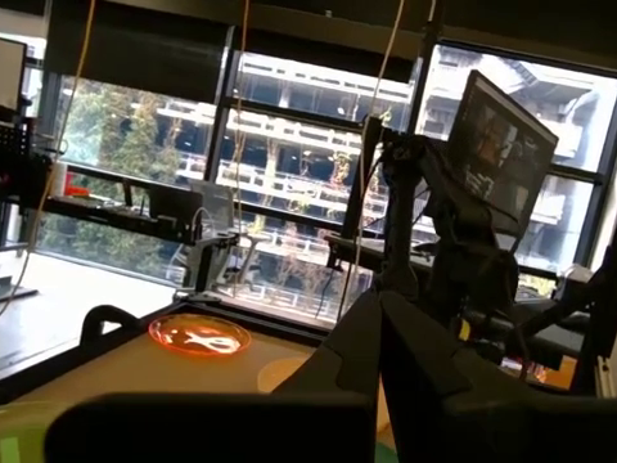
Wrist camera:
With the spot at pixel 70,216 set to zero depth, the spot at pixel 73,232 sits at 5 feet.
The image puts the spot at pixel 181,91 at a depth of 11 feet.
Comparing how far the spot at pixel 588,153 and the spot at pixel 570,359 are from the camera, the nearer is the spot at pixel 570,359.
